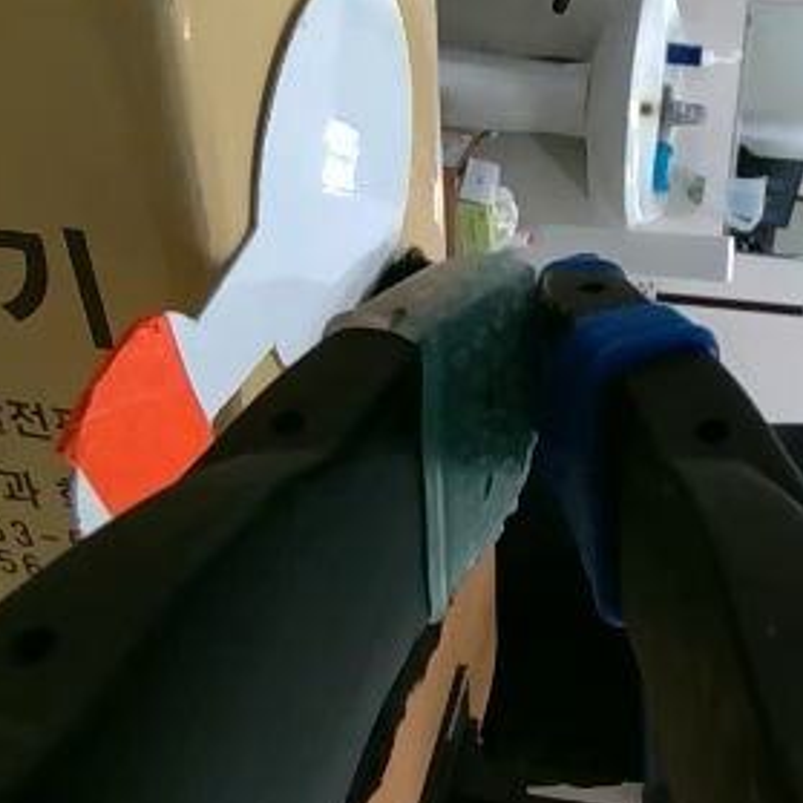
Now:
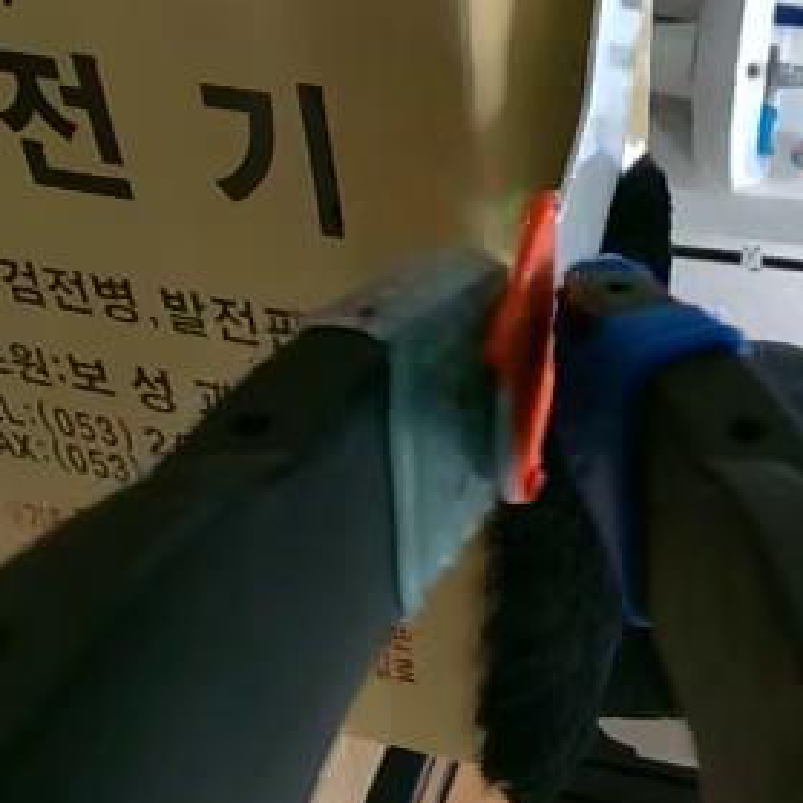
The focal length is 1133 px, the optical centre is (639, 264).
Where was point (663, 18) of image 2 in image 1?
[557, 59]
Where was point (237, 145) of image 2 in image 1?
[16, 275]
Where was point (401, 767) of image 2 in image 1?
out of view
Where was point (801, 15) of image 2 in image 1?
[693, 54]
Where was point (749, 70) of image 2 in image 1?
[642, 109]
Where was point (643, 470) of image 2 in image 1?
on the gripper
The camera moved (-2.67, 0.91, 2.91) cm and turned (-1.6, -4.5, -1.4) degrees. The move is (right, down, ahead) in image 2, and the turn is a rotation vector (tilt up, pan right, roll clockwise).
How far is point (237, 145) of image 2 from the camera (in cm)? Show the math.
Same point in image 1: (16, 275)
Lens distortion: too large to triangulate
Depth by eye ≈ 13.1 cm
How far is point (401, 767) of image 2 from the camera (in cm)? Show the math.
Same point in image 1: out of view, so can't triangulate
Depth by eye ≈ 49.7 cm
